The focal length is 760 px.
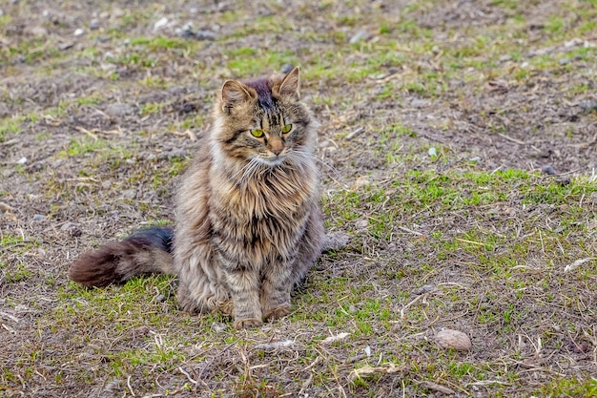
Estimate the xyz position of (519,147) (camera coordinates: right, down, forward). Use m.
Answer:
(1.91, -0.45, 6.59)

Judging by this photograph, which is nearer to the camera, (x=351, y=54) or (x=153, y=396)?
(x=153, y=396)

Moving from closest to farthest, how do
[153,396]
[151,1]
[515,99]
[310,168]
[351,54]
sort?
[153,396]
[310,168]
[515,99]
[351,54]
[151,1]

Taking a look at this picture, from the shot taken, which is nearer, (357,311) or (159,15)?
(357,311)

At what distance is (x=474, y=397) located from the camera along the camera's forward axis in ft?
12.8

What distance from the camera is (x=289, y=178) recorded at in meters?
4.95

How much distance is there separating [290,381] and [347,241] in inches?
65.8

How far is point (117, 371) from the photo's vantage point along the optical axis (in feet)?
14.3

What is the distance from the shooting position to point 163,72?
8547 millimetres

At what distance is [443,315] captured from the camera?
4555mm

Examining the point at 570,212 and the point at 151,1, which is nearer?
the point at 570,212

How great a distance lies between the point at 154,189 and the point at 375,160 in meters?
1.89

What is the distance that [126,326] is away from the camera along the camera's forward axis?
16.1 ft

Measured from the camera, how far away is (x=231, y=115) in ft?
15.8

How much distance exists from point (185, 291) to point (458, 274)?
1836mm

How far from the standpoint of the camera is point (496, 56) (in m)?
8.36

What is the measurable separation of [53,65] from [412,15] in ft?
14.6

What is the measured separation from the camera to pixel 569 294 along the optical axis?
4.55 meters

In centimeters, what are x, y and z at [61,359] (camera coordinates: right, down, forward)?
(-141, 95, 454)

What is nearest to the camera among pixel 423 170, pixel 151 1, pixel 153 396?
pixel 153 396

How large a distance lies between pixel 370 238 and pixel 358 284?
55 cm

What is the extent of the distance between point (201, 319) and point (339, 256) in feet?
3.63

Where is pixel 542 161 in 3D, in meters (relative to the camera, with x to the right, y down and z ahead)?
(2.04, -0.31, 6.39)
